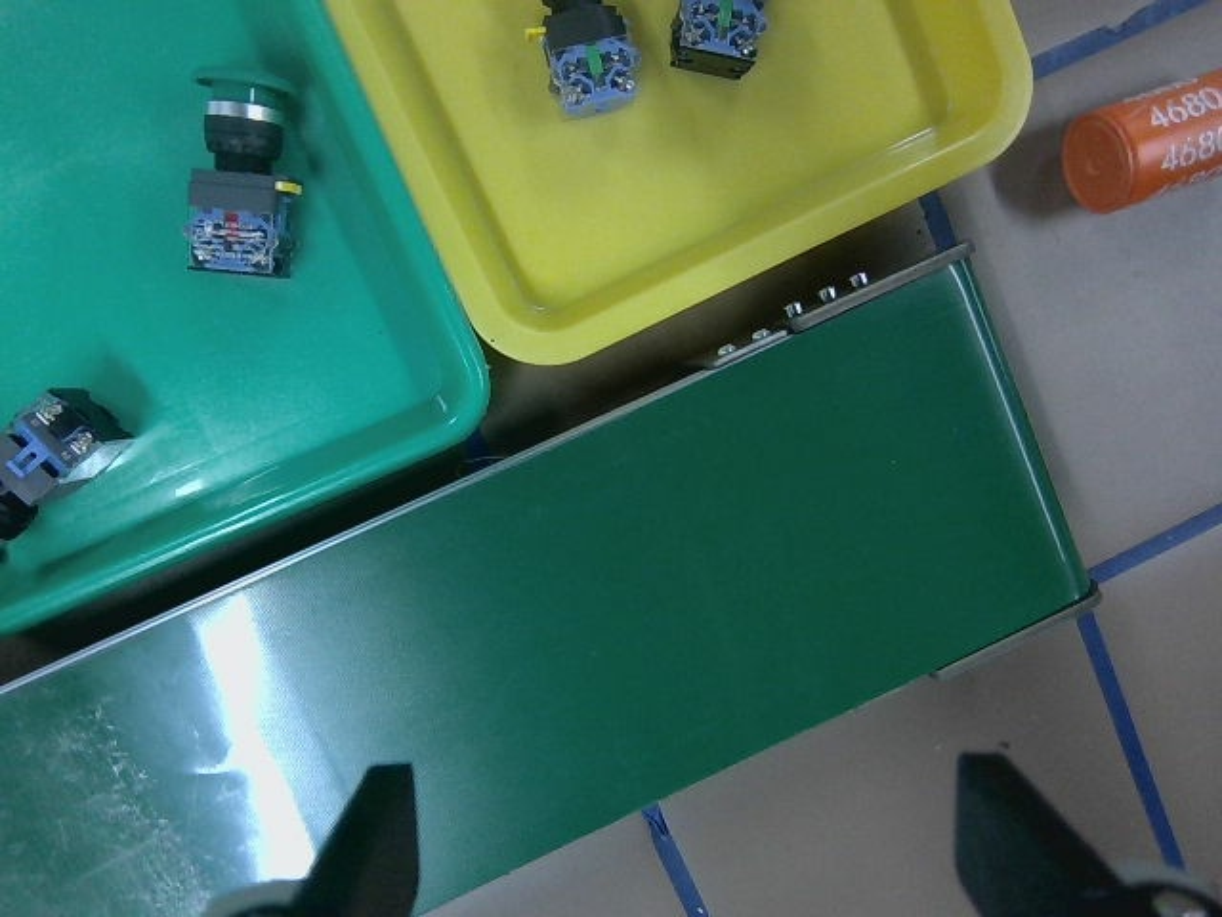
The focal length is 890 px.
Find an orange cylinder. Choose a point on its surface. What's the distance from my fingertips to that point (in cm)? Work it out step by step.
Where the fingertips would meet: at (680, 778), depth ~ 16.0 cm
Orange cylinder: at (1138, 148), depth ~ 37.0 cm
Ahead = object depth - fingertip depth = 37.0 - 16.0 = 21.0 cm
Right of the fingertips ~ 20.7 cm
Down from the fingertips ~ -18.8 cm
Straight-line distance = sqrt(ahead**2 + right**2 + down**2) = sqrt(21.0**2 + 20.7**2 + (-18.8)**2) = 35.0 cm
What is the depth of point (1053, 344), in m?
0.422
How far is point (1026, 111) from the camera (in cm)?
37.5
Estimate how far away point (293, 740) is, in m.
0.339
